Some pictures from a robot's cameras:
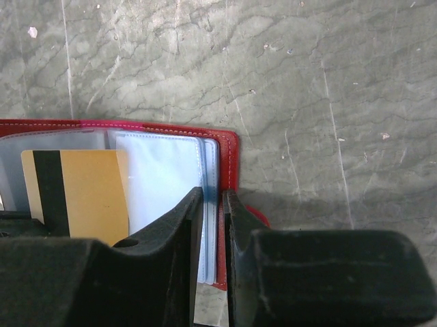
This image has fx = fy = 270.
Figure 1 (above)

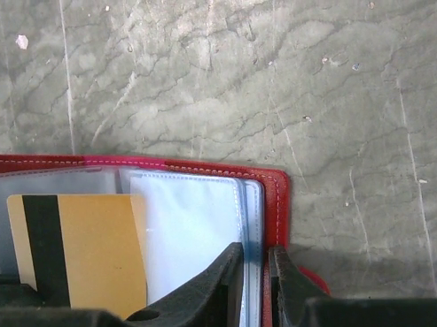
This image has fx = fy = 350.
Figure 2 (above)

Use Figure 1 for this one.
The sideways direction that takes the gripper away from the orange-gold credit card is right.
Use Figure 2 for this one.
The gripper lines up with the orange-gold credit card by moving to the left.
